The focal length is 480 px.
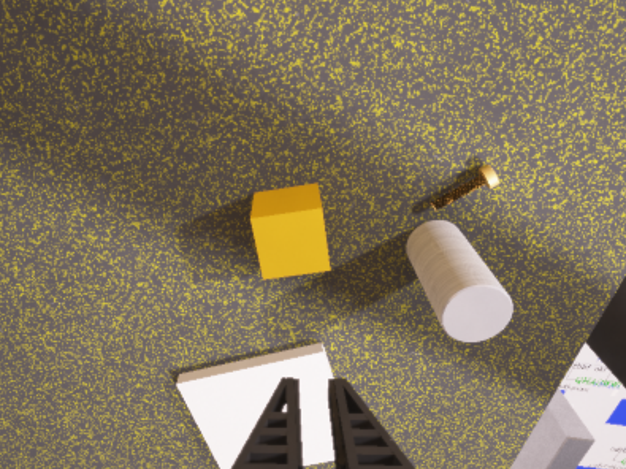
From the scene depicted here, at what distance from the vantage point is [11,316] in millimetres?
267

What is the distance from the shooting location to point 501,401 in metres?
0.32

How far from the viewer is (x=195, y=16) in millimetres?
206

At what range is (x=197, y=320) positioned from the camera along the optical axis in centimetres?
27.6

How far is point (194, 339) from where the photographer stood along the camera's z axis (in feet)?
0.92

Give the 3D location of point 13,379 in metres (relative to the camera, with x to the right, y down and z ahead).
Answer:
(-0.194, 0.094, 0.288)

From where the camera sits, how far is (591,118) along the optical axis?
23.7cm

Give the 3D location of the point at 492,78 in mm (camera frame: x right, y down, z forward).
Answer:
(80, -70, 226)

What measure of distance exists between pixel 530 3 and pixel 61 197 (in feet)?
0.78

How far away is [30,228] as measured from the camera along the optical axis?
0.24 metres

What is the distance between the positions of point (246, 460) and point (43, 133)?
19.6 centimetres

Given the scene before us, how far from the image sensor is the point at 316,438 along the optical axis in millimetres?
311
